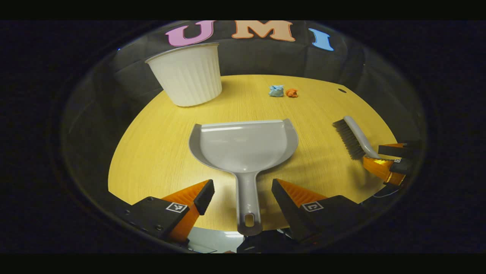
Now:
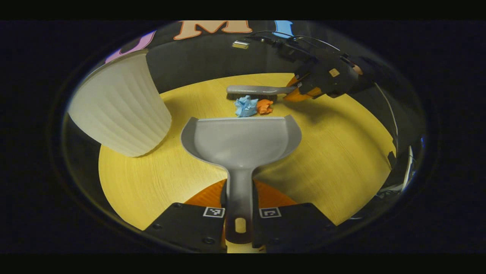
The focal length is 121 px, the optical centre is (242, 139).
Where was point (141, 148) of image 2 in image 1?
[188, 102]
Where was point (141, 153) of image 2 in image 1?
[187, 105]
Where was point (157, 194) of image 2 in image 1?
[189, 130]
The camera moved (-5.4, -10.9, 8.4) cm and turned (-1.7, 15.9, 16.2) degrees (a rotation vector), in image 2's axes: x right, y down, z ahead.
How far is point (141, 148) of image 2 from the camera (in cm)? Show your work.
In image 1: (188, 102)
Lens distortion: too large to triangulate
Depth by eye ≈ 20.3 cm
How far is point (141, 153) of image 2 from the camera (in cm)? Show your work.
In image 1: (187, 105)
Lens distortion: too large to triangulate
Depth by eye ≈ 21.4 cm
